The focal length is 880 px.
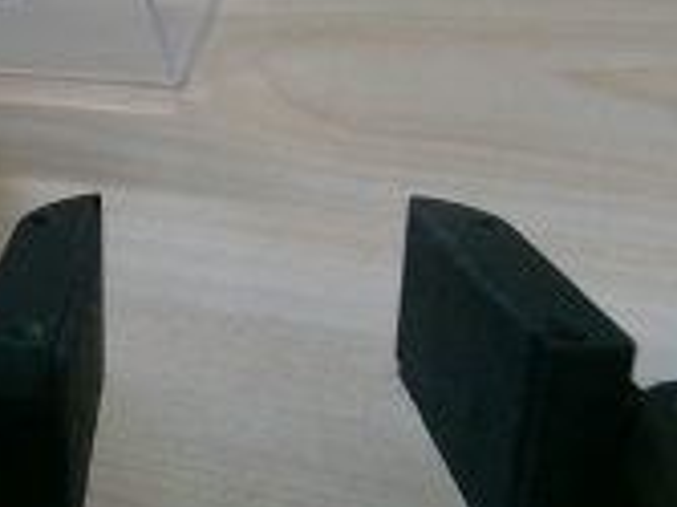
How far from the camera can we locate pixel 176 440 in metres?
0.16

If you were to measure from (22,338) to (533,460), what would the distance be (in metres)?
0.04

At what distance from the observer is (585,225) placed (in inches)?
7.11

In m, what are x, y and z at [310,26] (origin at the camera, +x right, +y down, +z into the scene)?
(-0.007, -0.056, 0.217)

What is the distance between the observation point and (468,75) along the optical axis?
20.3 cm

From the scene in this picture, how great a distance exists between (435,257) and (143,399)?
0.09m

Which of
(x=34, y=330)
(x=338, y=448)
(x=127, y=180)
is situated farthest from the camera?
(x=127, y=180)

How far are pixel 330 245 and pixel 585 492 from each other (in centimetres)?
10.7

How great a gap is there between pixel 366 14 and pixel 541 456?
0.16 meters

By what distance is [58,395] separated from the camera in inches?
2.77

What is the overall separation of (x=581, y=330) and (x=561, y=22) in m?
0.15

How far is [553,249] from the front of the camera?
178 mm

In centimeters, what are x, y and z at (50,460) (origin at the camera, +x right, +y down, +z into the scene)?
(-2.4, 1.7, 7.2)

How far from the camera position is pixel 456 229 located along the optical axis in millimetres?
97

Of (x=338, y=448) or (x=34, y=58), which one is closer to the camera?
(x=338, y=448)

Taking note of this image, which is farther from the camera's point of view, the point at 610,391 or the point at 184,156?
the point at 184,156

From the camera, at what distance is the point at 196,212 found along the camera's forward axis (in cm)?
18.9

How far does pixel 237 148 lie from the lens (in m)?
0.20

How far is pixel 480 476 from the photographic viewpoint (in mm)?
87

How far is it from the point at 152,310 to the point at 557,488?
0.11 meters

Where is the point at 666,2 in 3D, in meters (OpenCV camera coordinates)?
(0.072, -0.057, 0.210)

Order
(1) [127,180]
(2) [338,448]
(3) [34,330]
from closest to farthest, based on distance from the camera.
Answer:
(3) [34,330], (2) [338,448], (1) [127,180]

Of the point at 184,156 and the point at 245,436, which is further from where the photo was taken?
the point at 184,156
